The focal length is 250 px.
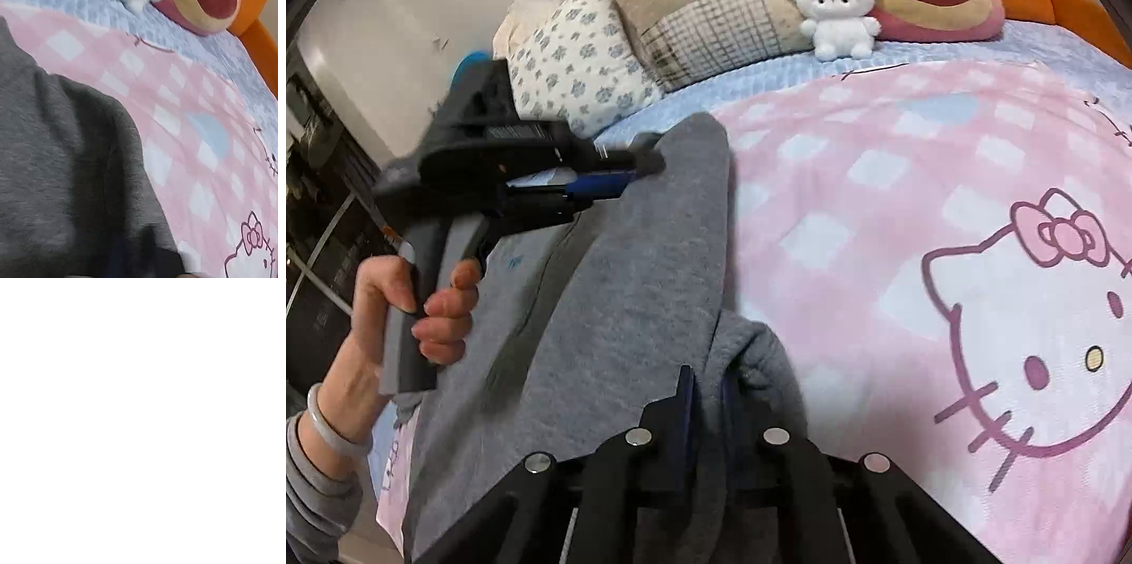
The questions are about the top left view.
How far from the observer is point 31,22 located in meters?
0.218

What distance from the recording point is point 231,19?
1.845 ft

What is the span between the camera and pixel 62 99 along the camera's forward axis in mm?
165

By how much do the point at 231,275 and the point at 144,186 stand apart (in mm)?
195

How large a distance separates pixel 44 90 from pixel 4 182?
7.0cm

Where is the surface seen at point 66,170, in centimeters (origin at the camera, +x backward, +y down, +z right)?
(-14.8, 1.9, -4.4)

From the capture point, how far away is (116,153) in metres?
0.160

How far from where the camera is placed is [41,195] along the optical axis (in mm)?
129

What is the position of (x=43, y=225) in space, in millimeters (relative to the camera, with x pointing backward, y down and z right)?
(-121, 45, -51)

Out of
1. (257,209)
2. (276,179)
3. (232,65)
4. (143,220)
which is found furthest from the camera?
(232,65)

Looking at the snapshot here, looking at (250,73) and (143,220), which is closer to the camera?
(143,220)

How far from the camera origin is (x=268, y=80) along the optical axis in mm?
831

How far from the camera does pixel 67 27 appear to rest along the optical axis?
0.252 m

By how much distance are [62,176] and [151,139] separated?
0.123 metres

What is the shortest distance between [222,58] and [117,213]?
62.0 cm

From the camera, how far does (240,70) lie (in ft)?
2.359

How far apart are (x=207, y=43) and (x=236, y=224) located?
484mm

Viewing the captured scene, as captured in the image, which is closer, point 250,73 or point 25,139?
point 25,139

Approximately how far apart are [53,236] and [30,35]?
0.183 m

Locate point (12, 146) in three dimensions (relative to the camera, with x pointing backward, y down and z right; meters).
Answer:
(-0.128, 0.003, -0.071)

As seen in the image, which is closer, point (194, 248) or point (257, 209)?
point (194, 248)

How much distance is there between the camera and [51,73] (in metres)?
0.204

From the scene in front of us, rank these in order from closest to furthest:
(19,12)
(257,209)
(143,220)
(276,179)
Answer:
(143,220) → (19,12) → (257,209) → (276,179)
